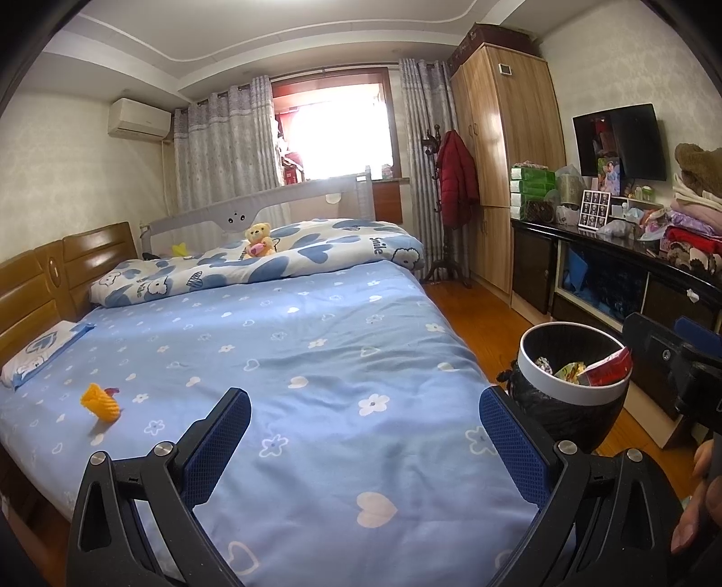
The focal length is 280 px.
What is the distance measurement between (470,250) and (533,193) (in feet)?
3.108

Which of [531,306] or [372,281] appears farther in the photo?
[531,306]

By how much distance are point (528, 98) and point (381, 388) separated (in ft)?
6.639

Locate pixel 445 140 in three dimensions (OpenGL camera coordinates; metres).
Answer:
(0.621, 1.292, -1.778)

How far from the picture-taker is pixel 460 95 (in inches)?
65.28

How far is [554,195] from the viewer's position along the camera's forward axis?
1305mm

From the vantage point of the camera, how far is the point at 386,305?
0.656 metres

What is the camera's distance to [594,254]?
2.941 ft

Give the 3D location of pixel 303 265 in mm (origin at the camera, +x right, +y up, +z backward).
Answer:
(-243, 179, -1097)

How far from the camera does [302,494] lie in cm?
21.6

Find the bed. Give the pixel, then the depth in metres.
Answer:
(316, 361), 0.462 metres

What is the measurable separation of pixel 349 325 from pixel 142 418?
451mm

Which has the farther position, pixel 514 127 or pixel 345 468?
pixel 514 127

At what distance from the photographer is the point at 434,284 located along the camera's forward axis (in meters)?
2.325

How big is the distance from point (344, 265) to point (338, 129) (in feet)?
6.653

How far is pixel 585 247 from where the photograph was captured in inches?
37.31

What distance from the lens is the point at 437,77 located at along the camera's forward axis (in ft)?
5.730

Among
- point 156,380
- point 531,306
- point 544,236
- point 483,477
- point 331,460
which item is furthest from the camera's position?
point 531,306
